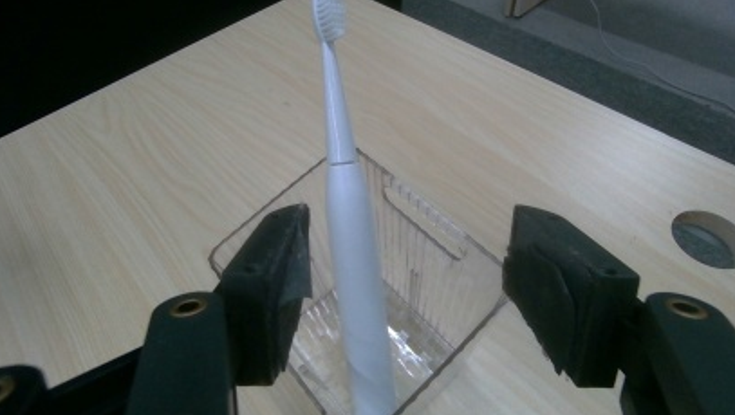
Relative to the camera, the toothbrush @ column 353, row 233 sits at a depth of 19.1 centimeters.
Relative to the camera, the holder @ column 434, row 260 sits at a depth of 20.1 centimeters.
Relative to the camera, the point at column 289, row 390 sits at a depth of 24.7 centimeters.
